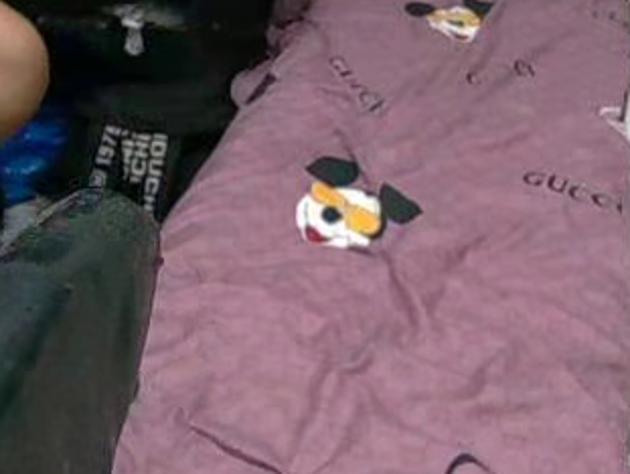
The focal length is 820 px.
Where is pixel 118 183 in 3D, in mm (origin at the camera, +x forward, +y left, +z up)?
(1171, 272, 76)

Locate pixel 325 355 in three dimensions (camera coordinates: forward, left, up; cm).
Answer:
(62.9, -0.8, -8.8)

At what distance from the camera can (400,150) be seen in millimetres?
857

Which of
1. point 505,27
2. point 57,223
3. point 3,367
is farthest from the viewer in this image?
point 505,27

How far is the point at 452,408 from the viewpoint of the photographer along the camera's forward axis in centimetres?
57.7

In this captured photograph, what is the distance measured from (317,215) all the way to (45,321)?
709 millimetres

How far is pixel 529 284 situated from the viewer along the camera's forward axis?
68.6 centimetres

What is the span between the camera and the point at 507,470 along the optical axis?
20.96 inches

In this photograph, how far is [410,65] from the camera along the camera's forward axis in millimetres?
1010

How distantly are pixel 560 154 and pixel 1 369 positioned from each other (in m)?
0.828

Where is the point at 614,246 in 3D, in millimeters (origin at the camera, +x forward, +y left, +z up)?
(733, -270, -8)

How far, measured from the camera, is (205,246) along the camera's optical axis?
739 millimetres

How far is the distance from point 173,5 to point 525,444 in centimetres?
83.1

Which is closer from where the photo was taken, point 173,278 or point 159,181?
point 173,278

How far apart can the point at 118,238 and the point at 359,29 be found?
1040mm

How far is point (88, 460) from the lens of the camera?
3.20 inches

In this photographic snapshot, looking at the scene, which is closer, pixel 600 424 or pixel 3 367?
pixel 3 367

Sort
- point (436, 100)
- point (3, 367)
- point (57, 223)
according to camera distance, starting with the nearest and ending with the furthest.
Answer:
point (3, 367), point (57, 223), point (436, 100)

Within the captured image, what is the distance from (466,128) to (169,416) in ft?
1.529

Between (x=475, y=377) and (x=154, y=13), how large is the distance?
2.557ft

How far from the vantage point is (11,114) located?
0.922 meters

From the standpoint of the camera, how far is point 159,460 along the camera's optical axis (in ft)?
1.837
